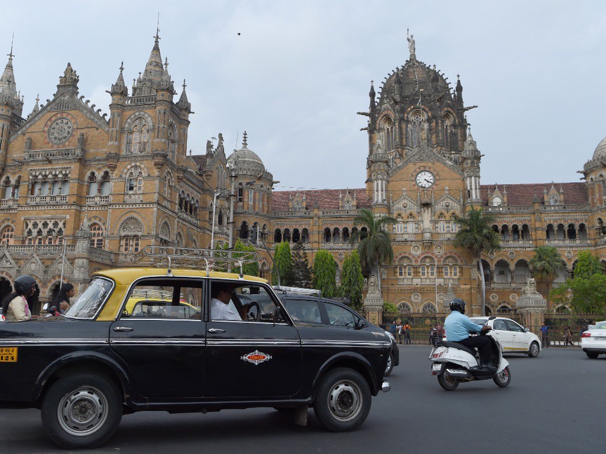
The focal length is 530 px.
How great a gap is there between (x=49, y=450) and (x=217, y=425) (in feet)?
7.49

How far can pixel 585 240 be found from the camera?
53815 millimetres

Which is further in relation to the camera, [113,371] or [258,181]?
[258,181]

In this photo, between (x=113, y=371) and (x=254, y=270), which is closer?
(x=113, y=371)

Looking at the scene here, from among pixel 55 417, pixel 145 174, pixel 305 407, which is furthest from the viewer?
pixel 145 174

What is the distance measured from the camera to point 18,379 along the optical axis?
5.53m

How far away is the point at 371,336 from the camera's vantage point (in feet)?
24.5

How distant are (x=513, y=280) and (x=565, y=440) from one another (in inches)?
2016

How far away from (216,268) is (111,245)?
31.9 metres

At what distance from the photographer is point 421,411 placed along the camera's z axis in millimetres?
8597

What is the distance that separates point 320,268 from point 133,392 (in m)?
41.8

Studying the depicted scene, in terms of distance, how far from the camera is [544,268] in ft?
168

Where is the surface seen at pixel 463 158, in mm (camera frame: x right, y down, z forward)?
(17116, -7340, 57126)

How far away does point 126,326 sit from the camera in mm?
6037

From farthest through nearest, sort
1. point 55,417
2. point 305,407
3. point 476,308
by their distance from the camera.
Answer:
1. point 476,308
2. point 305,407
3. point 55,417

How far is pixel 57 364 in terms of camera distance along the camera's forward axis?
5598 millimetres

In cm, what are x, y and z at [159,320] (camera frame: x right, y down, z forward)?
(-172, 112, 624)

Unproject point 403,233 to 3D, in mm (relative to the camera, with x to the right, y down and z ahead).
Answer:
(10427, 678, 55223)

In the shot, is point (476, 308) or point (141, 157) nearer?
point (141, 157)

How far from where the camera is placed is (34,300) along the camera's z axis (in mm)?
37700

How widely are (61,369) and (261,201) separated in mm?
52056

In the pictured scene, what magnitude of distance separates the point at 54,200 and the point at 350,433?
4031 cm

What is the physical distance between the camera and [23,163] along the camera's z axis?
139ft
